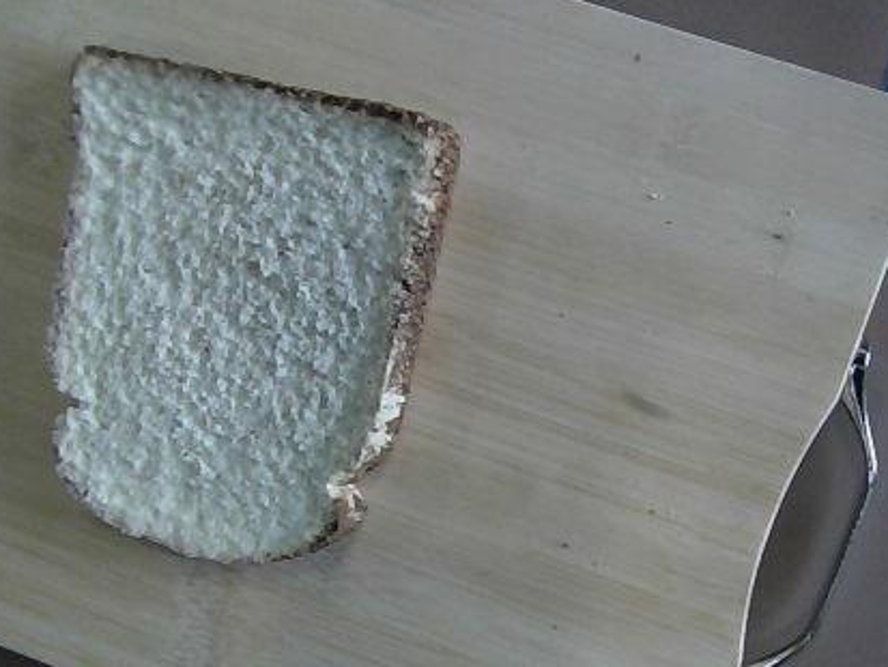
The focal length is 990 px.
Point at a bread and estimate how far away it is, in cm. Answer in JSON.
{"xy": [237, 308], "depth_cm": 29.9}
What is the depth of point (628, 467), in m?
0.29
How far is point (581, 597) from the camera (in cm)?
30.1
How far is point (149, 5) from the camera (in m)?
0.29
